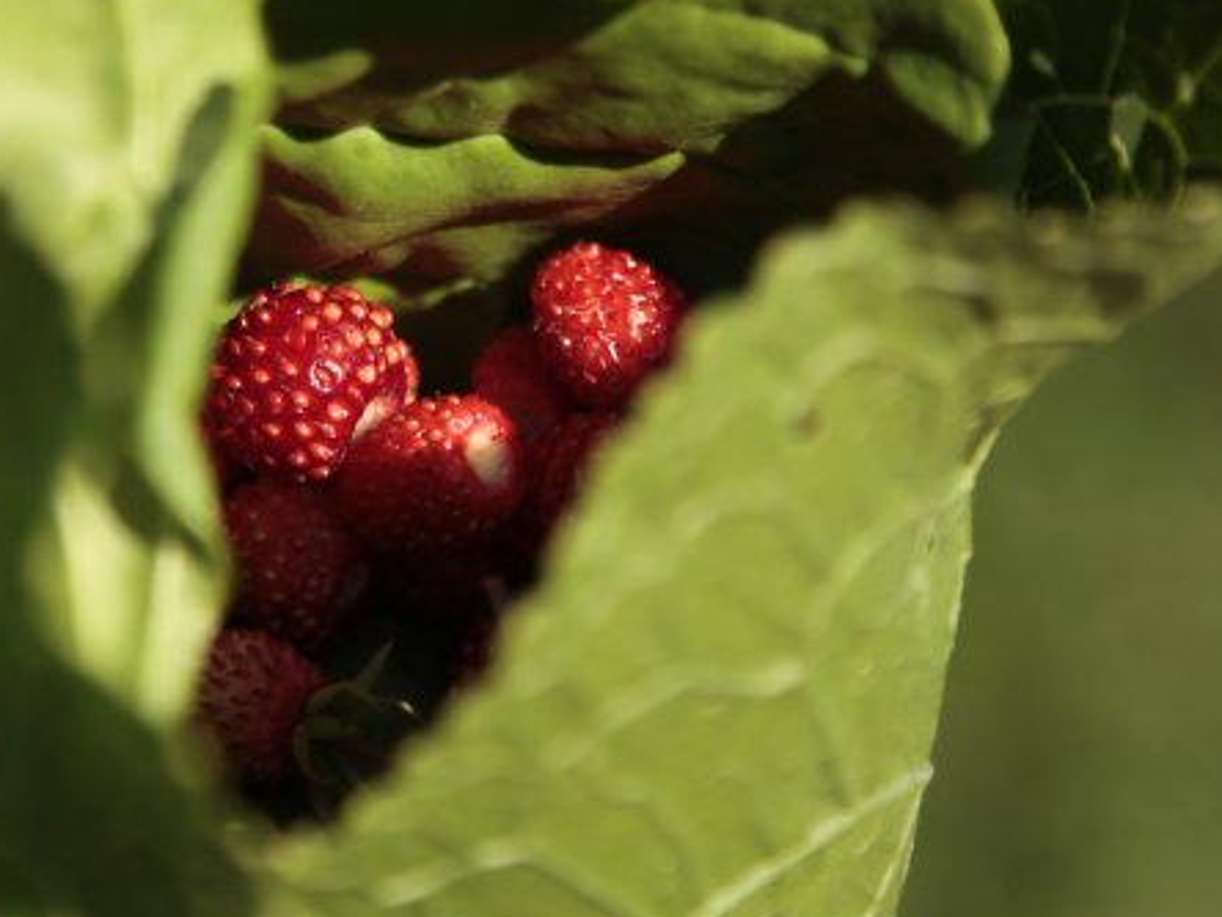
Measured across, the ripe red strawberry seen at (304,378) comes to 1.2cm.
Relative to the camera, the ripe red strawberry seen at (304,378) sits at a depth of 23.1cm.
distance from the ripe red strawberry seen at (304,378) to the cluster of berries seen at (397,491) is roughly 0.8cm
